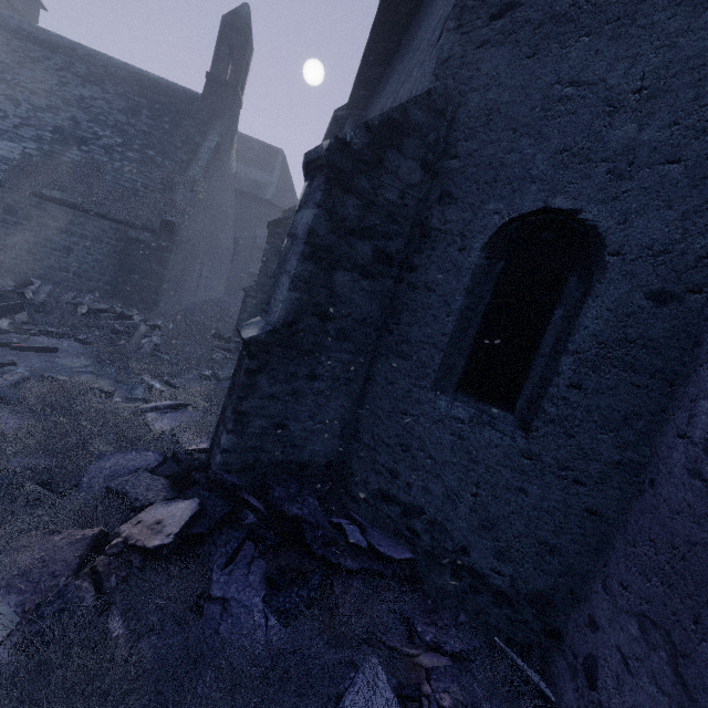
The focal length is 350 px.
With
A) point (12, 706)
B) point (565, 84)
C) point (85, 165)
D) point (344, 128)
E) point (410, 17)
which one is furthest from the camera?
point (85, 165)

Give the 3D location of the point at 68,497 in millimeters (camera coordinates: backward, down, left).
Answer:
(-3133, 1268, 2531)

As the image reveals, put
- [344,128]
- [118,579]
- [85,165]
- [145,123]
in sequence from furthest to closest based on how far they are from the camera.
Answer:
[145,123] > [85,165] > [344,128] > [118,579]

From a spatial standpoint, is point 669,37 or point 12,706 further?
point 669,37

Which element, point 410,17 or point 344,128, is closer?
point 410,17

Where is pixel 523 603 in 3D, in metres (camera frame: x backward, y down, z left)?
(-3.02, 2.13, -1.45)

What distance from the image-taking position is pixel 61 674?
1.89 metres

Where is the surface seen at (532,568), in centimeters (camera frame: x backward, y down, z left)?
(-300, 181, -151)

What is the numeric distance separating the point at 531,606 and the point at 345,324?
300 centimetres

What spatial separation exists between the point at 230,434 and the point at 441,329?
2344 millimetres

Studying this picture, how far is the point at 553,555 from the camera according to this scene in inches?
115

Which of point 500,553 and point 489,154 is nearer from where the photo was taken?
point 500,553

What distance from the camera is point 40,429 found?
409 centimetres

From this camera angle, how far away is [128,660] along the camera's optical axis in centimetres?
211

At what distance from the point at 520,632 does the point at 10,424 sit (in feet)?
19.4

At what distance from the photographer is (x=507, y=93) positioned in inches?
132

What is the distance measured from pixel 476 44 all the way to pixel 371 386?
3668 mm

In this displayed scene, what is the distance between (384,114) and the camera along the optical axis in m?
3.24

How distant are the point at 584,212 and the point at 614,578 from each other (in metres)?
2.77

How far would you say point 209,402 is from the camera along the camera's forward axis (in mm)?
6309

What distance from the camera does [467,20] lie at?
11.9 ft

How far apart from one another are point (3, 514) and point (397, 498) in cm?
331

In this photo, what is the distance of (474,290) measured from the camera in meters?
3.52
